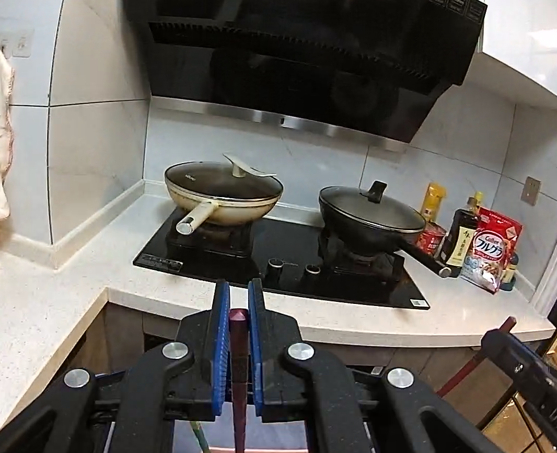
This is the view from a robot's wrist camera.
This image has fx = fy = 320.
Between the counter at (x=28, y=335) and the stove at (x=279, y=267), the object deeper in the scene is the stove.
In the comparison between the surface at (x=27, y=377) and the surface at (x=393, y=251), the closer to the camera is the surface at (x=27, y=377).
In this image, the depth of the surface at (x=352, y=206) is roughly 82.2 centimeters.
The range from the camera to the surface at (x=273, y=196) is 81.4 centimeters.
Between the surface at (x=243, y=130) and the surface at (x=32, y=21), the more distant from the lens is the surface at (x=243, y=130).
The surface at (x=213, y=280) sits 72.0 centimeters from the camera.
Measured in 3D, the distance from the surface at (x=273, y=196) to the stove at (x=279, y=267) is 18.1 centimeters.
